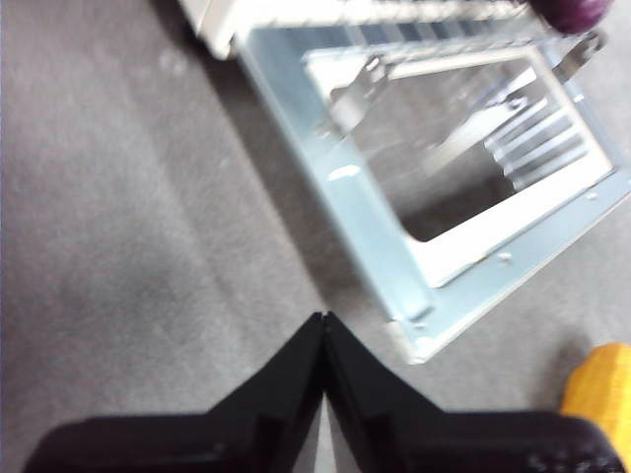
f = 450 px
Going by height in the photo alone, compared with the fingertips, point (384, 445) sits lower.
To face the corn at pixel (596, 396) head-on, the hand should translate 16 cm right and 11 cm down.
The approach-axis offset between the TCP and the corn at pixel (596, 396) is 11 cm.
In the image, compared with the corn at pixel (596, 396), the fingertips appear higher.
